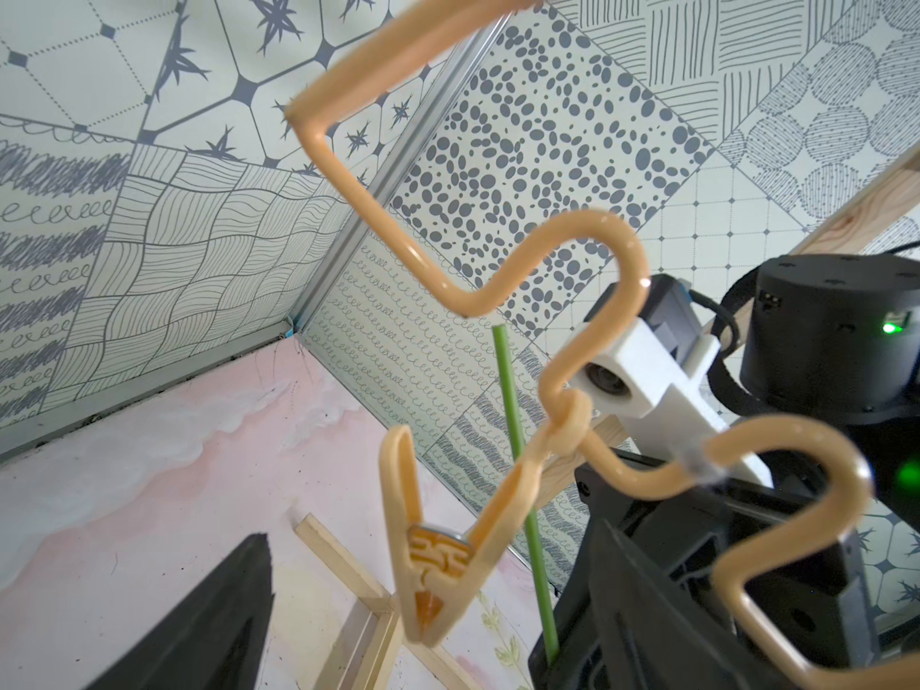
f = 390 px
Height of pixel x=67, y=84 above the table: 28.4 centimeters.
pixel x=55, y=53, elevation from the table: 29.7 centimeters.
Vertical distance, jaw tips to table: 32.5 centimeters.
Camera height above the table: 39.6 centimeters.
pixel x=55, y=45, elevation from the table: 30.1 centimeters.
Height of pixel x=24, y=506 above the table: 0.0 centimeters.
